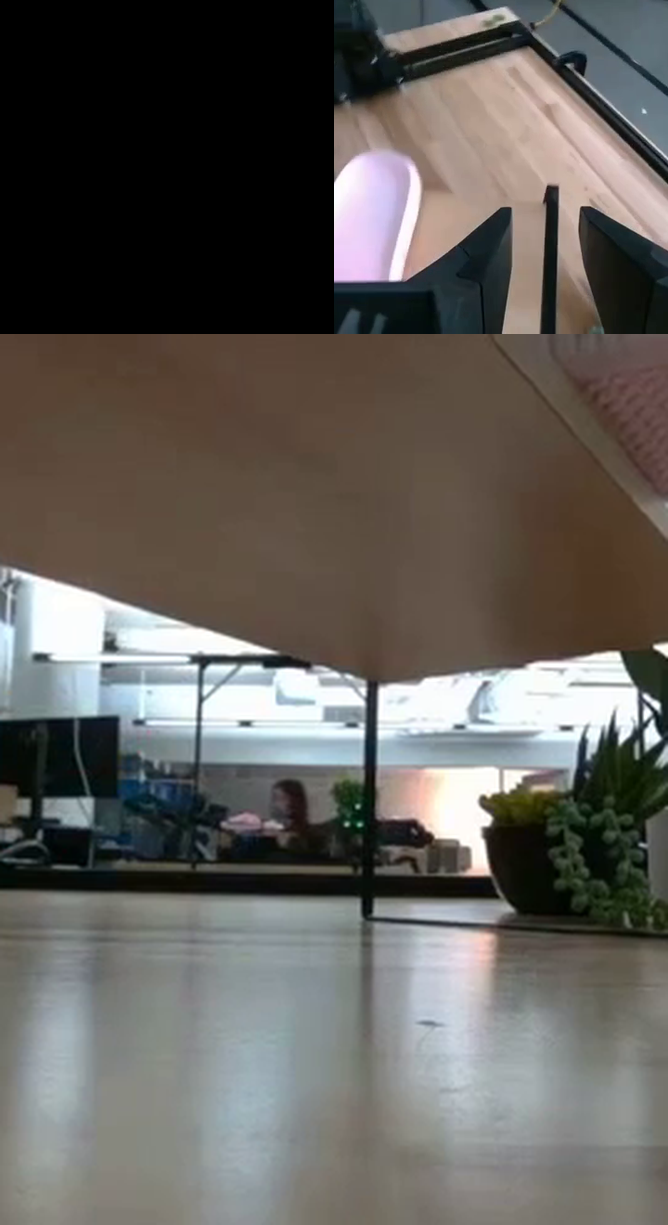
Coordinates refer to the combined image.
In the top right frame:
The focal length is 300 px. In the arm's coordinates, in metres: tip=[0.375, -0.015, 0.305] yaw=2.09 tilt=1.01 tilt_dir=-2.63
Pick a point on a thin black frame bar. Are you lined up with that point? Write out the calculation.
Thin black frame bar: at (549, 227)
Where the gripper would land if lowered vertically: (528, 317)
Gap right in the image ≈ 0.017 m
Gap up in the image ≈ 0.063 m
Image right, in the arm's axes = (cos(yaw), sin(yaw)) = (cos(2.09), sin(2.09)) = (-0.496, 0.868)
Image up, in the arm's axes = (-sin(yaw), cos(yaw)) = (-0.868, -0.496)
Move = gap right * image right + gap up * image up = 0.017 * (-0.496, 0.868) + 0.063 * (-0.868, -0.496) = (-0.063, -0.016) m
Goal = tip + move = (0.375, -0.015) + (-0.063, -0.016) = (0.312, -0.031) m
Length of the move = sqrt((-0.063)^2 + (-0.016)^2) = 0.065 m
Lined up (within 0.02 m)? 0.065 >= 0.02, so no
